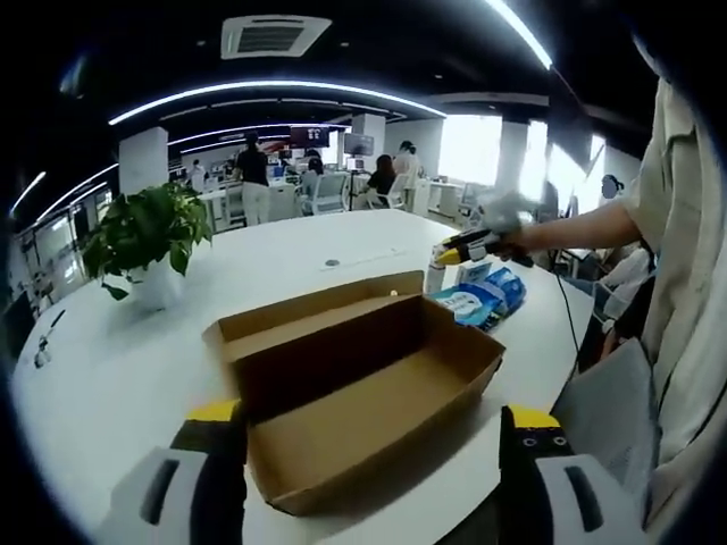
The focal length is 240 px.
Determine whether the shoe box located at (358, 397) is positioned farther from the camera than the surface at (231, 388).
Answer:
Yes
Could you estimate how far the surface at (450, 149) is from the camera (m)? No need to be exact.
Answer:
About 4.41 m
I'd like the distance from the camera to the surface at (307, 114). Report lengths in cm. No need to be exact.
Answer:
About 476 cm
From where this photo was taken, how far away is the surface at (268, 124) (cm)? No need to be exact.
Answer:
About 458 cm
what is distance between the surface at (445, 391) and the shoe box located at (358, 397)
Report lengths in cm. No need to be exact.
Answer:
About 12 cm
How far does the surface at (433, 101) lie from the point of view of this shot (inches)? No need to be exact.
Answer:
About 147 in
